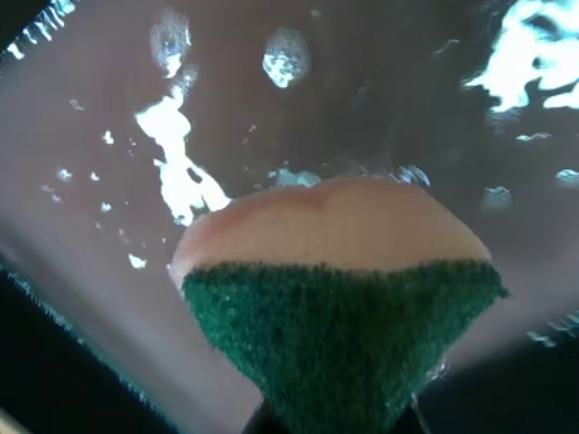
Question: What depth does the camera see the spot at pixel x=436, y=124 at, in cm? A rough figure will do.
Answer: Roughly 14cm from the viewpoint.

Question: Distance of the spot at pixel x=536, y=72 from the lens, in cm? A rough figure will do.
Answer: It's 12cm away.

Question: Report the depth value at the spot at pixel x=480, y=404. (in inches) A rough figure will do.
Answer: 7in, roughly.

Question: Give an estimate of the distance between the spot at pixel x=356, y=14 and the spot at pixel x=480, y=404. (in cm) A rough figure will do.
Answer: Around 13cm, point to point.

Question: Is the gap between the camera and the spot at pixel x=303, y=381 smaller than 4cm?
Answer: No

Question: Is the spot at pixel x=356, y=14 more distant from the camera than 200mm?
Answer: No

